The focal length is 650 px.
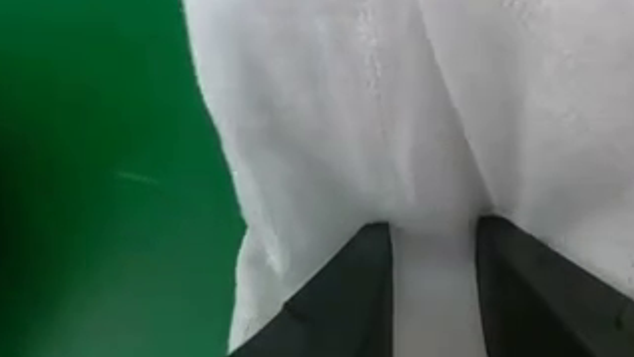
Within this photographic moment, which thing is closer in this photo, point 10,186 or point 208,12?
point 208,12

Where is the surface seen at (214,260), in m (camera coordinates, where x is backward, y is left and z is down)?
(-0.129, 0.020, 0.016)

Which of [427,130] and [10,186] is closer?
[427,130]

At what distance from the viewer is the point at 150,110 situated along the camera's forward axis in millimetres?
116

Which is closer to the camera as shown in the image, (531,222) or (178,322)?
(531,222)

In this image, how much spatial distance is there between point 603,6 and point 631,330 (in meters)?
0.050

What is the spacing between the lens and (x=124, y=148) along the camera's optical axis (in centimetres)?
12.1

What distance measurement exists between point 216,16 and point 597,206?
0.069m

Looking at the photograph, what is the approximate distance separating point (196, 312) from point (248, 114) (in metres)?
0.050

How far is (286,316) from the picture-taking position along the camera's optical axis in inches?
2.83

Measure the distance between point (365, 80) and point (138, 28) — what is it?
1.55 inches

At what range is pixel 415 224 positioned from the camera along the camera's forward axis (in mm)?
108

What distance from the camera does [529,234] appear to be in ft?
0.320

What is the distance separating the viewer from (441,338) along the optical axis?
0.375 feet

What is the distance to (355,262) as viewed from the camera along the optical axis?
0.086 metres

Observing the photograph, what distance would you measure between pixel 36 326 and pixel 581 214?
0.119m

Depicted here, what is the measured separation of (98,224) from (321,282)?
0.068m

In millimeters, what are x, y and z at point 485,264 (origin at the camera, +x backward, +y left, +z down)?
(-98, -26, 13)

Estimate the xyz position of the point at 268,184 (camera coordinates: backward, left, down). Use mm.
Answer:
(-113, 8, 1)

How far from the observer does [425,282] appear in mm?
111

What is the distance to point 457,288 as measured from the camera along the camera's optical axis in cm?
11.1
